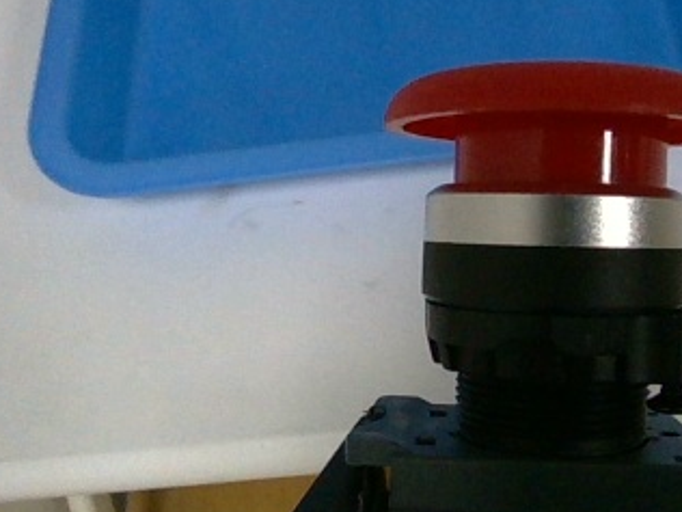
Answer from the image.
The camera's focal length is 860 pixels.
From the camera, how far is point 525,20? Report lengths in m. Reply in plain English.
I'd estimate 0.349 m.

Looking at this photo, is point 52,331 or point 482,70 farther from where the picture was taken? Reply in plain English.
Point 52,331 is farther.

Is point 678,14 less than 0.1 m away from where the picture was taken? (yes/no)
no

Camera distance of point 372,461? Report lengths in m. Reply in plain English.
The camera is 0.087 m from point 372,461.

